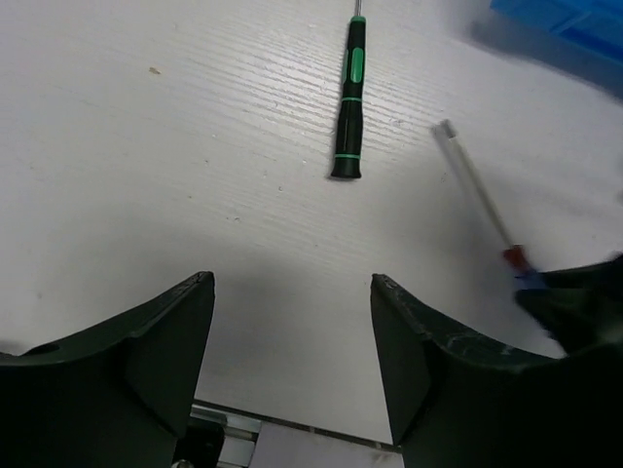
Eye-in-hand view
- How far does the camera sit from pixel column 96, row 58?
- 0.23 m.
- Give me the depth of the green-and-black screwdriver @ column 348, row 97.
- 0.24 m.
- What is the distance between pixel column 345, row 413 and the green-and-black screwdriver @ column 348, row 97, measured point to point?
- 0.23 m.
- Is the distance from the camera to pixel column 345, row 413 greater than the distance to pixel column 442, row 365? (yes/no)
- Yes.
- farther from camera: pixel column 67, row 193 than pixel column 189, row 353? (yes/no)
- Yes.
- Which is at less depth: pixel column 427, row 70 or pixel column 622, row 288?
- Pixel column 622, row 288.
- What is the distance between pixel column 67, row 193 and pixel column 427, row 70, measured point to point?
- 0.25 m.
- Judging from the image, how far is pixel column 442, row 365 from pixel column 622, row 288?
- 0.14 m.
